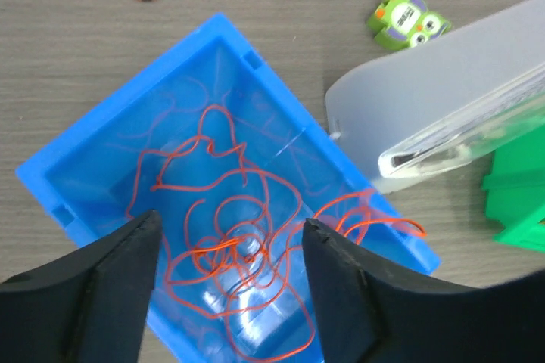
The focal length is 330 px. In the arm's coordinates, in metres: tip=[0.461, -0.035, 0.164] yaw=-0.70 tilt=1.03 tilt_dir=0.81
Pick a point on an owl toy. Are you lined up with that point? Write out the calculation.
Owl toy: pixel (406, 26)
Where the gripper would land, going straight down: (219, 227)
Error right in the picture ≈ 0.179 m
Error up in the picture ≈ 0.193 m
Picture right, in the arm's axes = (cos(yaw), sin(yaw)) = (cos(-0.70), sin(-0.70)) = (0.765, -0.644)
Picture up, in the arm's axes = (-sin(yaw), cos(yaw)) = (0.644, 0.765)
Move = error right * picture right + error up * picture up = 0.179 * (0.765, -0.644) + 0.193 * (0.644, 0.765) = (0.261, 0.032) m
Goal = tip + move = (0.461, -0.035) + (0.261, 0.032) = (0.722, -0.003) m
Distance to move = sqrt(0.261^2 + 0.032^2) = 0.263 m
Lined up (within 0.02 m)? 0.263 >= 0.02, so no
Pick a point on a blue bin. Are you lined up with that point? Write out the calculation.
Blue bin: pixel (78, 175)
Where the gripper would land, going straight down: (219, 227)
Error right in the picture ≈ -0.094 m
Error up in the picture ≈ 0.033 m
Picture right, in the arm's axes = (cos(yaw), sin(yaw)) = (cos(-0.70), sin(-0.70)) = (0.765, -0.644)
Picture up, in the arm's axes = (-sin(yaw), cos(yaw)) = (0.644, 0.765)
Move = error right * picture right + error up * picture up = -0.094 * (0.765, -0.644) + 0.033 * (0.644, 0.765) = (-0.051, 0.086) m
Goal = tip + move = (0.461, -0.035) + (-0.051, 0.086) = (0.410, 0.051) m
Distance to move = sqrt((-0.051)^2 + 0.086^2) = 0.100 m
Lined up (within 0.02 m)? 0.100 >= 0.02, so no
